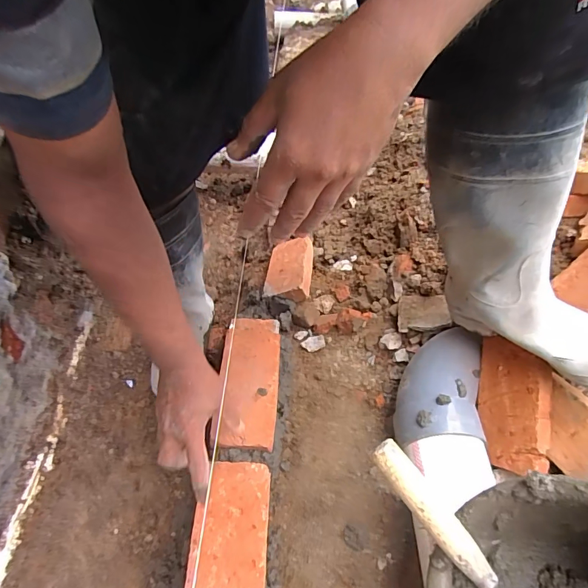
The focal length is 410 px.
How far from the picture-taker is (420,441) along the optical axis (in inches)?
22.12

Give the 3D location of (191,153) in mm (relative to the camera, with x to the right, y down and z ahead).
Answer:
(-154, -211, 612)

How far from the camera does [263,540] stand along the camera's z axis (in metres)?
0.502

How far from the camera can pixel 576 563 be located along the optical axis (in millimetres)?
404

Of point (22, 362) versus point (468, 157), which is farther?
point (22, 362)

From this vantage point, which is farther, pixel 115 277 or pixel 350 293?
pixel 350 293

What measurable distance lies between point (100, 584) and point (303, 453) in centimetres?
37.8

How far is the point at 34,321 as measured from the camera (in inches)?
32.32

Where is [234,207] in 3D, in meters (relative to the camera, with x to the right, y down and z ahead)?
(-0.183, -0.269, 1.259)

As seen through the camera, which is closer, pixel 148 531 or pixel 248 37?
pixel 248 37

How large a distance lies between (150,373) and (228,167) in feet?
2.068

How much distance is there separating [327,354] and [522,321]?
35.3cm

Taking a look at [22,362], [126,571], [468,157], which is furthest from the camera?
[22,362]

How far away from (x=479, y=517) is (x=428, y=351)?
317 mm

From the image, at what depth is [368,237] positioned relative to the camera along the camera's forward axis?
2.997 feet

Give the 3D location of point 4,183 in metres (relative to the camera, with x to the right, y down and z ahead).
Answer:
(-0.638, -0.243, 0.897)

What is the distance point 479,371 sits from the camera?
0.635 meters

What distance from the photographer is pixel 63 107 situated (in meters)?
0.262

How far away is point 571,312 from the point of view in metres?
0.518

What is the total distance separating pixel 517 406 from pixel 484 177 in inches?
13.03

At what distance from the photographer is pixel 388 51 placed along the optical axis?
0.241 m

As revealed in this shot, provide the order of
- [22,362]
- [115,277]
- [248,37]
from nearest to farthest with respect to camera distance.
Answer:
[115,277]
[248,37]
[22,362]

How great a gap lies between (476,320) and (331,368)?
280 millimetres
